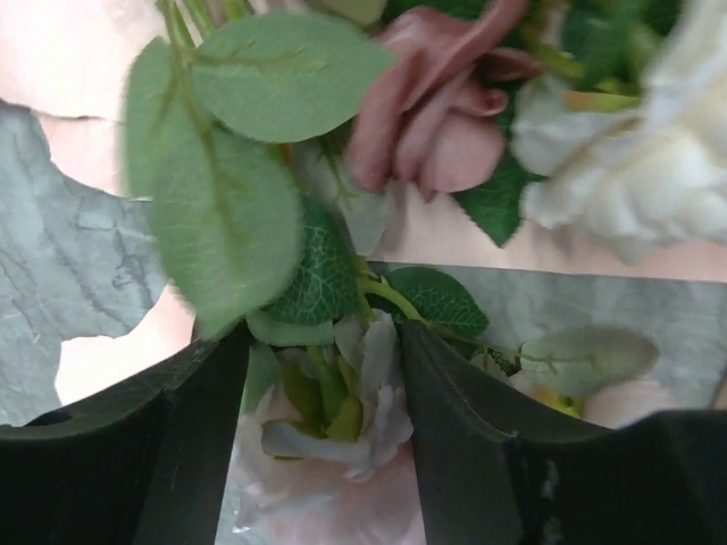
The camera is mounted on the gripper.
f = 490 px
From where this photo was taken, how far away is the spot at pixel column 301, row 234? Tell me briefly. Roughly 11.4 cm.
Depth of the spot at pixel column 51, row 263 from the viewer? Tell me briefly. It's roughly 15.3 cm from the lens.
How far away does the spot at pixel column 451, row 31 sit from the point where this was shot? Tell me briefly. Looks like 10.0 cm.
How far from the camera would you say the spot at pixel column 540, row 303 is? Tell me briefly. Estimated at 16.1 cm.
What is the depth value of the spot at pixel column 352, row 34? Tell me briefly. 10.2 cm from the camera.
